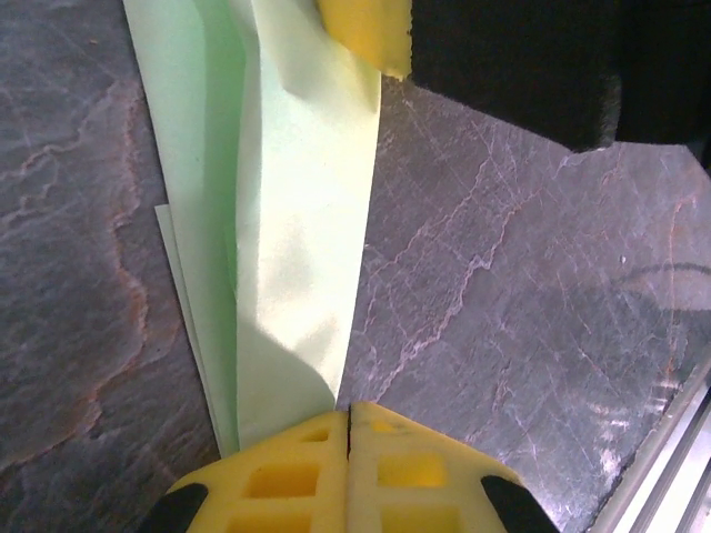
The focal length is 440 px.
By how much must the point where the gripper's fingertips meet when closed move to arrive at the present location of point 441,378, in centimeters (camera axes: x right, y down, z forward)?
(2.3, -0.5, 2.3)

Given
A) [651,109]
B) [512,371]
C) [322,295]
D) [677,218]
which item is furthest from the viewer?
[677,218]

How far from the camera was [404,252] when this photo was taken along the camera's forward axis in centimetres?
11.1

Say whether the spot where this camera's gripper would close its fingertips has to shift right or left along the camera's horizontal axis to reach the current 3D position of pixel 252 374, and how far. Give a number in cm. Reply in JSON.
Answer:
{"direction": "left", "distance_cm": 2.0}

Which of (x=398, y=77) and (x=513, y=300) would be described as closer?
(x=398, y=77)

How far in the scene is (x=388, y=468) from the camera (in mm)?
70

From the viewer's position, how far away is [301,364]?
88 mm

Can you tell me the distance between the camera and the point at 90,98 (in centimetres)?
7.2

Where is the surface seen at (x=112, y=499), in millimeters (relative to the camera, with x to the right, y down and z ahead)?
(-39, 38, 70)

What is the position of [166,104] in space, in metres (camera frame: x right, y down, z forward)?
(-0.033, -0.029, 0.078)

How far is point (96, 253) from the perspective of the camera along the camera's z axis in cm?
7.1

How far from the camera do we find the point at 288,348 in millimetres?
86

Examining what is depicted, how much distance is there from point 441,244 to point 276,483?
0.241 ft

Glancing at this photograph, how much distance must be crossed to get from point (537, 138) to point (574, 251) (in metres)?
0.04

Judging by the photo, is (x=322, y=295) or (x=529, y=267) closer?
(x=322, y=295)

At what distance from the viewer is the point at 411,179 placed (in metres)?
0.11

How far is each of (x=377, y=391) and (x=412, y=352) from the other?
0.047 feet

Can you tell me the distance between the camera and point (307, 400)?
0.09m

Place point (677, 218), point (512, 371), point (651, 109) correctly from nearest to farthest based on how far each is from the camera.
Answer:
point (651, 109) < point (512, 371) < point (677, 218)

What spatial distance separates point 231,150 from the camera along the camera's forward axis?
0.08m

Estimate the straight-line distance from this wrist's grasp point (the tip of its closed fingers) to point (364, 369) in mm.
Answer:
14

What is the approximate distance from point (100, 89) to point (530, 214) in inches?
4.95

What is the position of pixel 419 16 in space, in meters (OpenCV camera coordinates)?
(0.011, -0.042, 0.072)

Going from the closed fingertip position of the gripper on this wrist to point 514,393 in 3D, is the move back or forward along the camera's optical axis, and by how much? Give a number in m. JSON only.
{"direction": "forward", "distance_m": 0.041}

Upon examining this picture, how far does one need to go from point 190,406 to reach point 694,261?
267 millimetres

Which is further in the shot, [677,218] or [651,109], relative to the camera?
[677,218]

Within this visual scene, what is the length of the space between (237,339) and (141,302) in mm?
18
